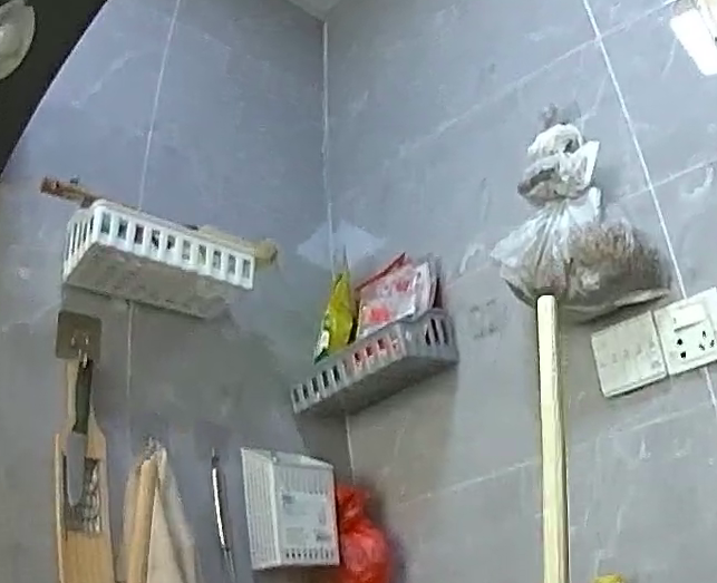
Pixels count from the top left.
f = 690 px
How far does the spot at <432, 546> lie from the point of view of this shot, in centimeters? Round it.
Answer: Roughly 92 cm.
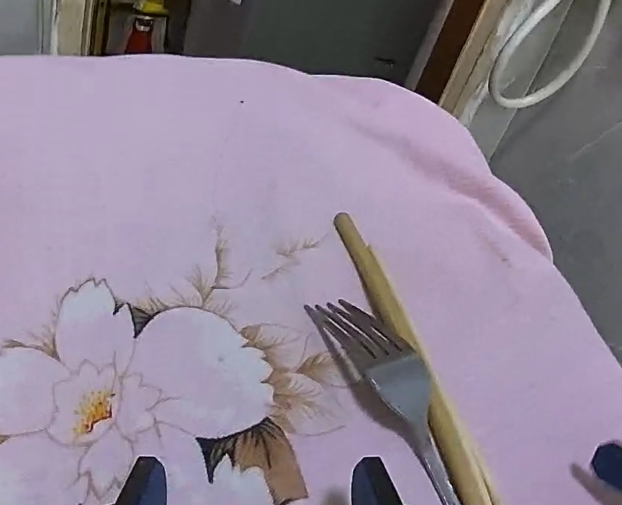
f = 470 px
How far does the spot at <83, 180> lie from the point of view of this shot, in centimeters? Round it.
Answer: Roughly 20 cm.
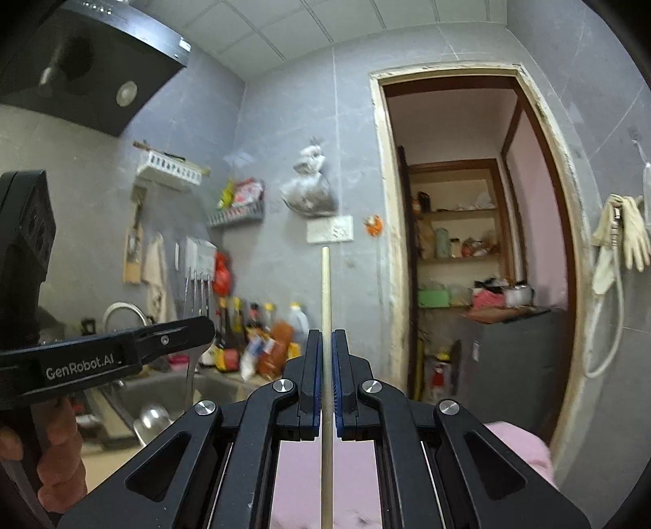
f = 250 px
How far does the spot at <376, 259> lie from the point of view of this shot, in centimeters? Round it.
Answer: Roughly 81 cm.
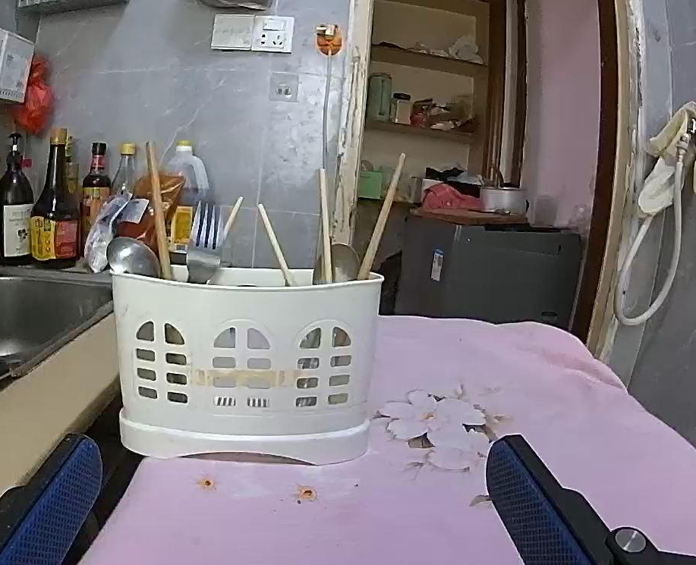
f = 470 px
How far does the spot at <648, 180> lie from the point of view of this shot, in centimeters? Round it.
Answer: Roughly 92 cm.
